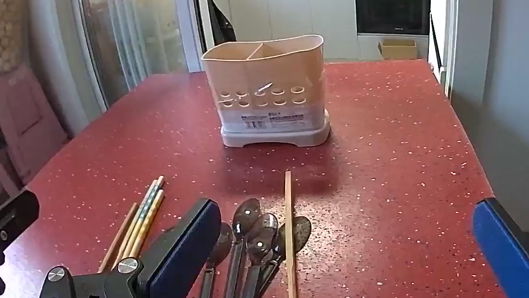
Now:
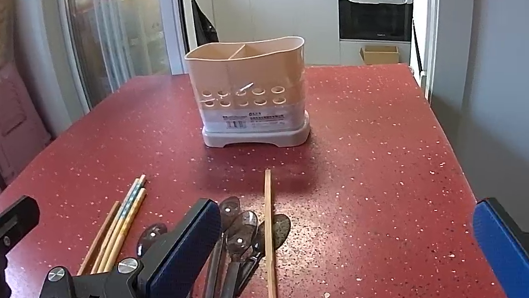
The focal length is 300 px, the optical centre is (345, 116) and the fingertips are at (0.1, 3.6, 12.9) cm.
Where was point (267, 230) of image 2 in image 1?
[288, 232]
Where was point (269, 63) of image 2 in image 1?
[288, 63]
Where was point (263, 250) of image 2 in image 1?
[283, 253]
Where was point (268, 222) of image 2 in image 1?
[289, 225]
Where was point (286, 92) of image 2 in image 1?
[305, 92]
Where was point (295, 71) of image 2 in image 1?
[315, 70]
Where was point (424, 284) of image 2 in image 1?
[445, 288]
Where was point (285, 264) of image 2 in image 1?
[305, 267]
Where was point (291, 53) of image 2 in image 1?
[310, 53]
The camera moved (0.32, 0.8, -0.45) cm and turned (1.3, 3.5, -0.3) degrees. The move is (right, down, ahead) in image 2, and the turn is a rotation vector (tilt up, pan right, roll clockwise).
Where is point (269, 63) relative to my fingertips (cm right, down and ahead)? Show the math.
Match in image 1: (288, 63)
Lens distortion: small
Corrected for the turn = (288, 63) rotated by (-1.3, -3.5, 0.3) degrees = (269, 69)
Parallax in y = 69 - 63 = 6 px, too small to triangulate
Depth by eye ≈ 34.1 cm
Right of the camera ≈ -8.9 cm
Down from the camera ≈ -6.2 cm
From the fingertips = (right, down, depth) - fingertips = (-8.9, -6.2, 34.1) - (0.1, 3.6, 12.9) = (-9.0, -9.8, 21.2) cm
Would closing now pinch that exact spot? no
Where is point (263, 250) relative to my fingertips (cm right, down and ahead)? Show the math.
Match in image 1: (283, 253)
Lens distortion: significant, but it mostly cancels in the depth
Corrected for the turn = (283, 253) rotated by (-1.3, -3.5, 0.3) degrees = (262, 263)
Parallax in y = 263 - 250 = 13 px
Pixels from centre = 263 - 116 = 147 px
Depth = (focal length * move down - pixels from centre * move ahead) / parallax = (300 * 0.8 - 147 * (-0.45)) / 13 = (240 - (-66.15)) / 13 = 306.15 / 13 = 23.5 cm
Right of the camera ≈ -7.2 cm
Down from the camera ≈ 11.6 cm
From the fingertips = (right, down, depth) - fingertips = (-7.2, 11.6, 23.5) - (0.1, 3.6, 12.9) = (-7.3, 8.0, 10.6) cm
Would closing now pinch that exact spot? no
